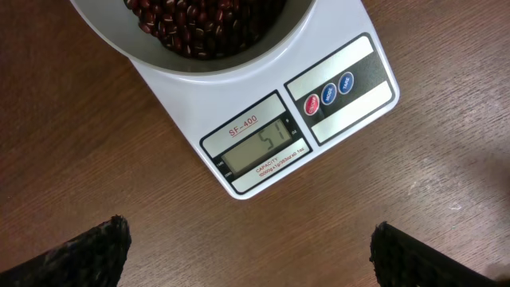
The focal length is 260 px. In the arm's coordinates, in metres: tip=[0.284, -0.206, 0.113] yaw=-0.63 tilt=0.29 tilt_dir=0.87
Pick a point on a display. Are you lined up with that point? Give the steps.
Display: pixel (263, 143)
Where the gripper would land: (251, 165)
Gap right in the image ≈ 0.009 m
Gap up in the image ≈ 0.016 m
Image right, in the arm's axes = (cos(yaw), sin(yaw)) = (cos(-0.63), sin(-0.63)) = (0.808, -0.589)
Image up, in the arm's axes = (-sin(yaw), cos(yaw)) = (0.589, 0.808)
Move = gap right × image right + gap up × image up = 0.009 × (0.808, -0.589) + 0.016 × (0.589, 0.808) = (0.017, 0.008) m
Goal = tip + move = (0.284, -0.206) + (0.017, 0.008) = (0.301, -0.198) m
Length of the move = √(0.017² + 0.008²) = 0.019 m
Lined up (within 0.02 m)? 0.019 < 0.02, so yes
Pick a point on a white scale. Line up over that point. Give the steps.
White scale: pixel (263, 112)
Where the gripper would land: (251, 165)
Gap right in the image ≈ 0.009 m
Gap up in the image ≈ 0.041 m
Image right, in the arm's axes = (cos(yaw), sin(yaw)) = (cos(-0.63), sin(-0.63)) = (0.808, -0.589)
Image up, in the arm's axes = (-sin(yaw), cos(yaw)) = (0.589, 0.808)
Move = gap right × image right + gap up × image up = 0.009 × (0.808, -0.589) + 0.041 × (0.589, 0.808) = (0.031, 0.028) m
Goal = tip + move = (0.284, -0.206) + (0.031, 0.028) = (0.315, -0.178) m
Length of the move = √(0.031² + 0.028²) = 0.042 m
Lined up before moving (within 0.02 m)? 0.042 ≥ 0.02, so no
